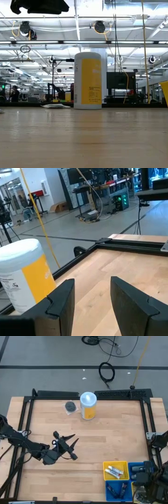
> how much further does the gripper need to advance to be level with the white-lidded yellow canister at (x=23, y=281)
[mm]
~173 millimeters
> What direction, left or right, puts the gripper in line with the white-lidded yellow canister at (x=23, y=281)?
Left
